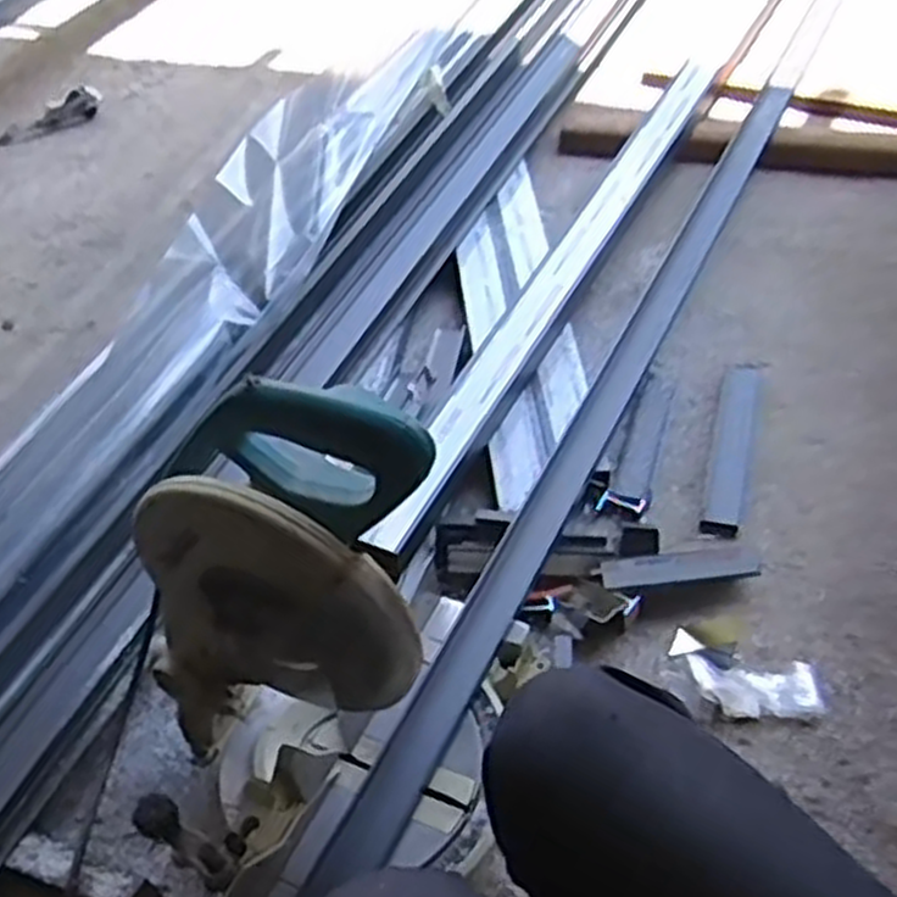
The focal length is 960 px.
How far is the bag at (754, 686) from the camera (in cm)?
107.5
